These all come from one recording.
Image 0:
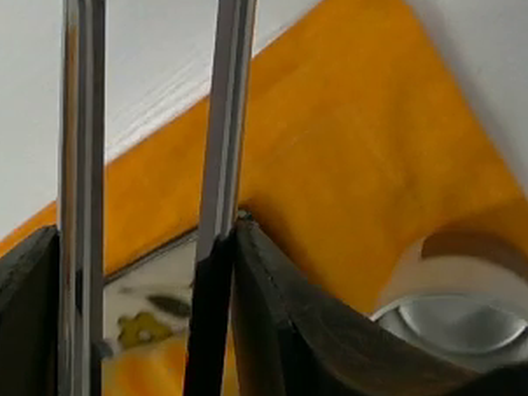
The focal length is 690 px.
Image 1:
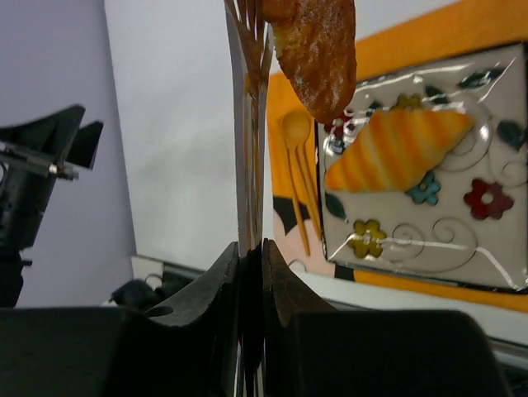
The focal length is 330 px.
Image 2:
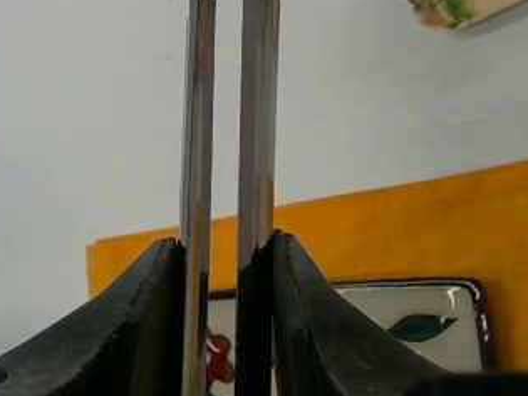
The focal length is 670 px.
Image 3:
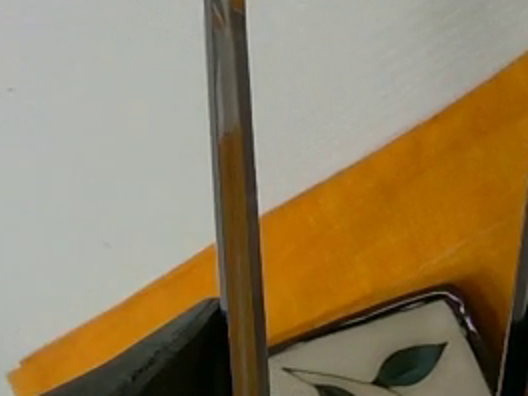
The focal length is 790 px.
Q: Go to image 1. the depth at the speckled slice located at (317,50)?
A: Approx. 5.4 inches
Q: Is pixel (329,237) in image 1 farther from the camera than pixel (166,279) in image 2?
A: Yes
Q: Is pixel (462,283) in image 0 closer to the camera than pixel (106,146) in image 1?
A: Yes
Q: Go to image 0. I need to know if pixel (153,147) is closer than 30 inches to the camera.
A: Yes
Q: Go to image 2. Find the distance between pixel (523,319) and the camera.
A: Approx. 12.3 inches
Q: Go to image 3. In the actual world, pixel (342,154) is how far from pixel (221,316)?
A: Approx. 6.8 inches
